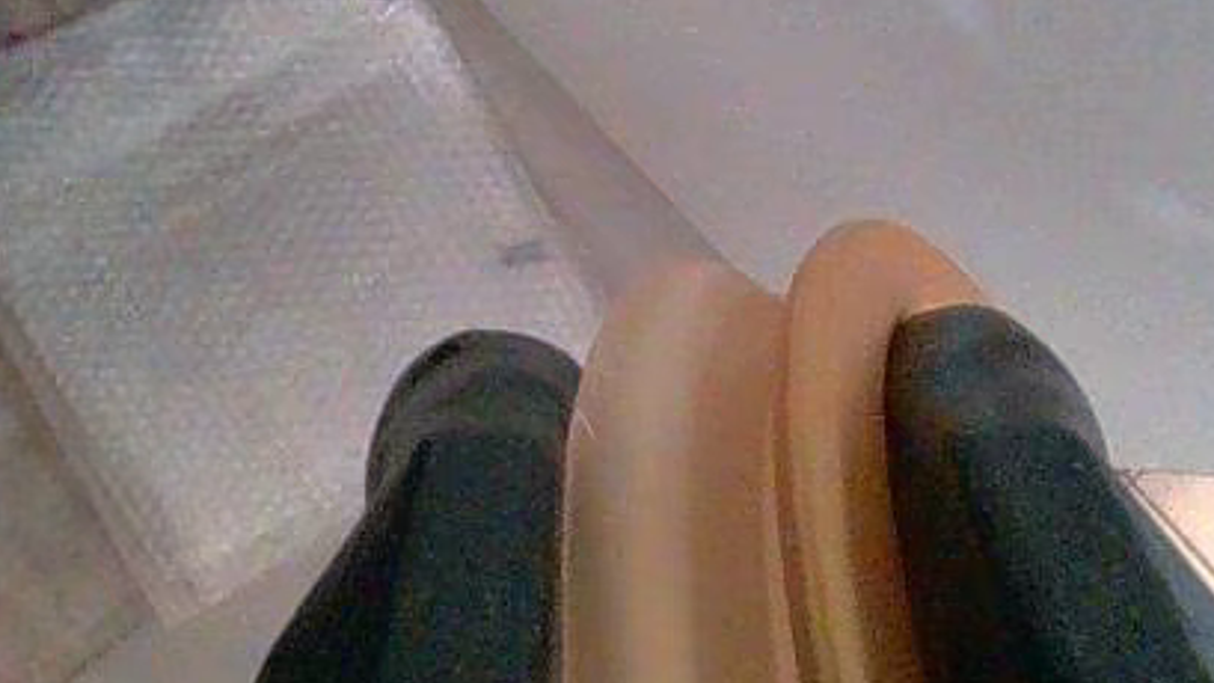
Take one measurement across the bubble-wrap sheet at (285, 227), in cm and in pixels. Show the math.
Physical size ~ 28.6 cm
Opposite edges: (30, 372), (487, 113)
Size in pixels = sqrt((487 - 30)**2 + (372 - 113)**2) = 525 px
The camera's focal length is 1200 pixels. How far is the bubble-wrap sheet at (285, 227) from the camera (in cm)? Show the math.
Depth = focal length * physical size / size in pixels = 1200 * 28.6 / 525 = 65.4 cm
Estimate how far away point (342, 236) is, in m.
0.67
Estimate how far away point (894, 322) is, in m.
0.10
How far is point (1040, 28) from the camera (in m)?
0.28
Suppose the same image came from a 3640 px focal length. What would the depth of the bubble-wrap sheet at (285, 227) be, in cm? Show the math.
Depth = focal length * physical size / size in pixels = 3640 * 28.6 / 525 = 198.3 cm
